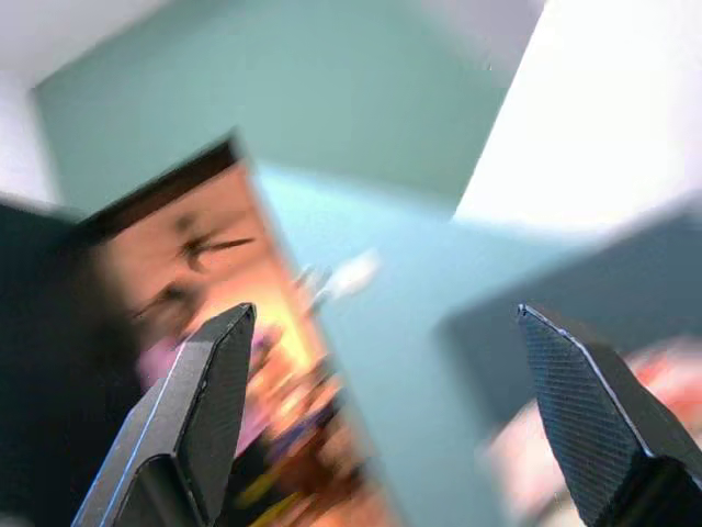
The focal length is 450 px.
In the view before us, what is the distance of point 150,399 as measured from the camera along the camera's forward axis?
8.0 centimetres

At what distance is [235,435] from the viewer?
89mm

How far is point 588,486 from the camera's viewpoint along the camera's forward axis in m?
0.081

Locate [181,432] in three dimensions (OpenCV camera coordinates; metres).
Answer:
(-0.027, 0.027, 0.070)

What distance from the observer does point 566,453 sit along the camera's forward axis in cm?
9.0

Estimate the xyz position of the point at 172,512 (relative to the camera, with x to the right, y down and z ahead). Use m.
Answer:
(-0.028, 0.039, 0.069)

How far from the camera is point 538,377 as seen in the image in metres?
0.107

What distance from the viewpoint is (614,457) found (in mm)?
73

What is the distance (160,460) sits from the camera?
67mm

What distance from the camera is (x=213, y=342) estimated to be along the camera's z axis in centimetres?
8.8

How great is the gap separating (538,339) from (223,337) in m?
0.075

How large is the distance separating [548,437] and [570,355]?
23 millimetres

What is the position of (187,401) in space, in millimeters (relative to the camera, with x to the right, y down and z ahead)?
(-28, 24, 75)

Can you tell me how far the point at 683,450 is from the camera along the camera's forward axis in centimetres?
6.7
